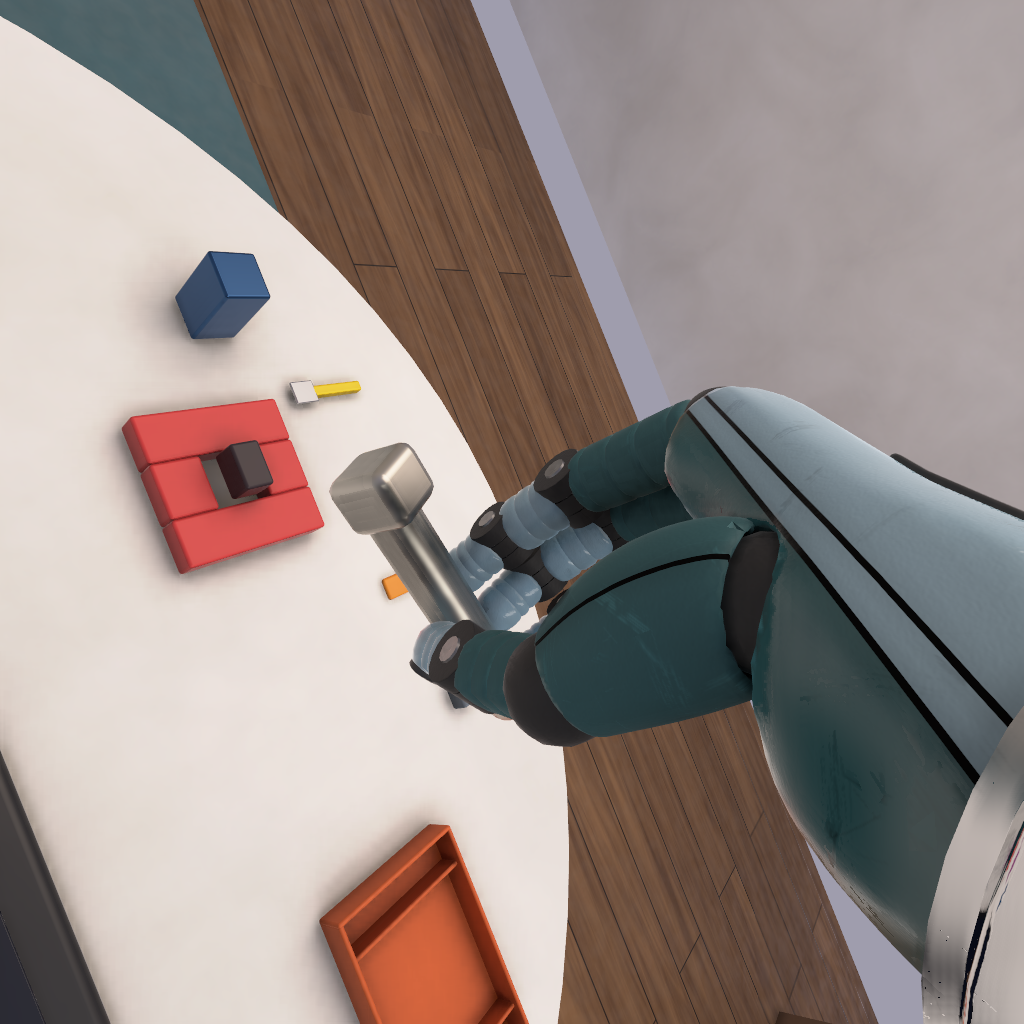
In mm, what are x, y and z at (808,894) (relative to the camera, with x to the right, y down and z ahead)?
(1033, 1333, 2249)

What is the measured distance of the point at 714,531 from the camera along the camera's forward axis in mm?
82

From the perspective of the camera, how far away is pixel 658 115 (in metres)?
2.323

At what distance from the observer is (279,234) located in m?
0.484

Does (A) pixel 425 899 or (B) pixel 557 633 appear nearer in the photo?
(B) pixel 557 633

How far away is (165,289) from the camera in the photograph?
407mm

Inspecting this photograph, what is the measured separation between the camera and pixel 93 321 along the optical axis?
0.370 meters

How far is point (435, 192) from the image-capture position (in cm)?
185.9

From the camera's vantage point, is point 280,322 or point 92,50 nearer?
point 280,322

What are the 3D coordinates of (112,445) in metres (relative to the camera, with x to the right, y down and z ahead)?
(-0.222, -0.037, 0.359)

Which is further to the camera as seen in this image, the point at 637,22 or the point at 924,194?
the point at 637,22

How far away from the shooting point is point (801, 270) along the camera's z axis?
2.167 m

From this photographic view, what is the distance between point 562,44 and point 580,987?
3.025 meters

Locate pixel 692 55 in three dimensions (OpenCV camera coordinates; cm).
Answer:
(61.7, -156.1, 220.8)

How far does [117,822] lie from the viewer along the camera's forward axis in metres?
0.313

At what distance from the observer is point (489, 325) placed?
1.863 m

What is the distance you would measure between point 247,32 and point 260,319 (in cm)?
152.0

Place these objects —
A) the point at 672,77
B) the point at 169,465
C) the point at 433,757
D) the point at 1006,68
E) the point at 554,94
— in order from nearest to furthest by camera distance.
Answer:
1. the point at 169,465
2. the point at 433,757
3. the point at 1006,68
4. the point at 672,77
5. the point at 554,94

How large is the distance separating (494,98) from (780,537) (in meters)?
2.615

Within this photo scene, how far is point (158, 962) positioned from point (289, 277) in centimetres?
42.5

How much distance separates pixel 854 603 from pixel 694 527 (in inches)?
0.95

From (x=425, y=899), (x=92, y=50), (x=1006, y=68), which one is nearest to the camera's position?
(x=425, y=899)

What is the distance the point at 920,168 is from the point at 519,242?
1.208m
